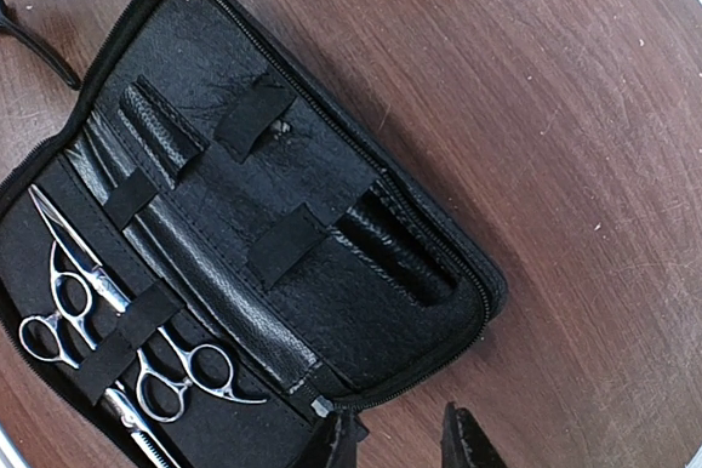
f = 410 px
### Which way should the camera pan to push the longer scissors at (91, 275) further from the centre of the view, right or left?
Right

### Moving the longer scissors away from the photo's centre by pushing: which side is the pusher on, left or right?
Right

